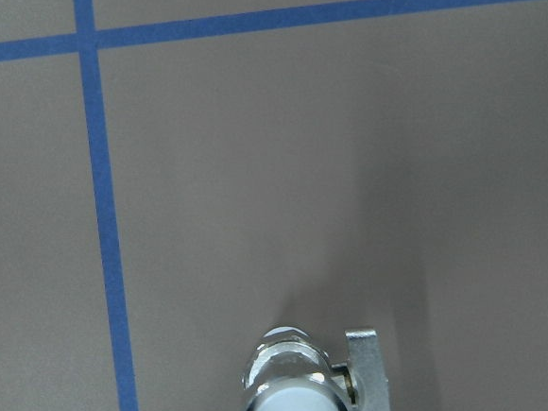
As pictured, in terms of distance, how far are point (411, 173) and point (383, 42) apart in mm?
71

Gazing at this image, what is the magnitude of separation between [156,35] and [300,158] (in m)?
0.102

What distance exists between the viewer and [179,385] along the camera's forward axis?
0.244 metres

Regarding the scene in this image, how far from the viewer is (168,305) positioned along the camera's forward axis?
0.242 meters

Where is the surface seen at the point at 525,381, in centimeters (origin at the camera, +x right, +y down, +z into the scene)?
(14.0, 9.7, 24.5)

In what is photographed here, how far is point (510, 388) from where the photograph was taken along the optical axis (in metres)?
0.245

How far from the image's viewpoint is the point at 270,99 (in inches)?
9.30

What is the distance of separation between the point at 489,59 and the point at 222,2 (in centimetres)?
14.6

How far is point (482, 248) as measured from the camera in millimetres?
241

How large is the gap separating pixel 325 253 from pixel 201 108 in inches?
4.09

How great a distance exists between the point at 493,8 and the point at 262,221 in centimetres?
16.8

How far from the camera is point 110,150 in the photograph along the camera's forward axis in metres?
0.237

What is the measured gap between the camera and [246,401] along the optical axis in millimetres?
166

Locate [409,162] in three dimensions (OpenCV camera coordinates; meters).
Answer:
(0.073, -0.024, 0.238)

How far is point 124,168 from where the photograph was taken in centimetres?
23.8

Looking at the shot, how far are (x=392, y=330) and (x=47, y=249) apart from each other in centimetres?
19.5

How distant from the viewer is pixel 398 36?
235 millimetres

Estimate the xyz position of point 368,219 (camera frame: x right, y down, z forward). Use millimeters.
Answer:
(51, 8, 240)
